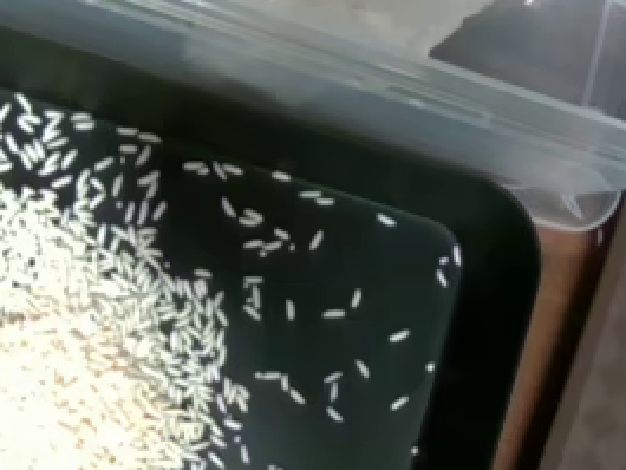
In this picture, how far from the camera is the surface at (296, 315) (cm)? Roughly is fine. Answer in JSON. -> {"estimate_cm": 26}
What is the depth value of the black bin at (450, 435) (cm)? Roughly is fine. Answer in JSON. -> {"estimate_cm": 25}
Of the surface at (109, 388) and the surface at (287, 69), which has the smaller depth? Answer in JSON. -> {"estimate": "surface at (287, 69)"}
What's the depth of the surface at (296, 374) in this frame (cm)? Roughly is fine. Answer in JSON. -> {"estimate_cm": 25}
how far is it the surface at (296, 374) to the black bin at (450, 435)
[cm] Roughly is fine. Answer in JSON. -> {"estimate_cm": 6}
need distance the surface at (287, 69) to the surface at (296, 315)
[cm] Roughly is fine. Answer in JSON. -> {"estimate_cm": 10}
